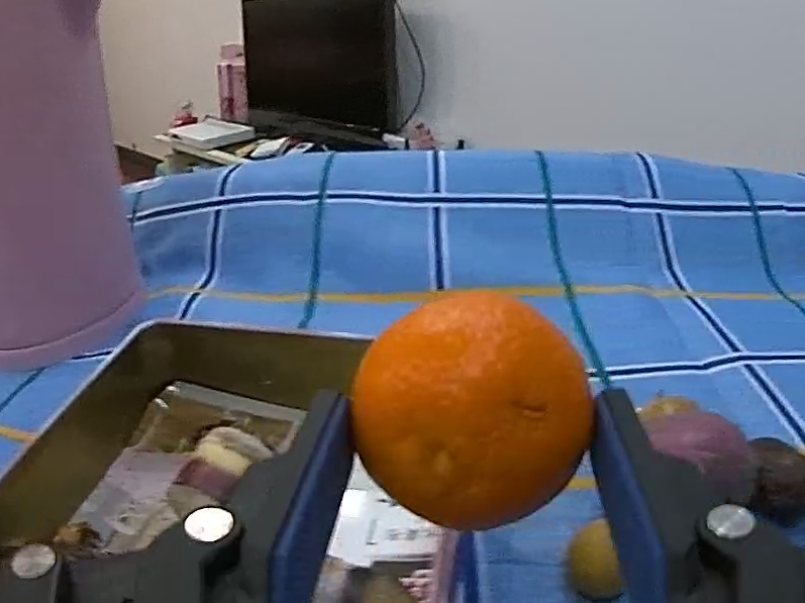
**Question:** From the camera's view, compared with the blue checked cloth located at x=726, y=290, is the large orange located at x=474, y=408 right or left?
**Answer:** left

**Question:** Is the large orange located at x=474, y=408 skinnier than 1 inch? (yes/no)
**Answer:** No.

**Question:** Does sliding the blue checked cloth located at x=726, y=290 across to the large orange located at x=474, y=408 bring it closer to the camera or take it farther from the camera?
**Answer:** closer

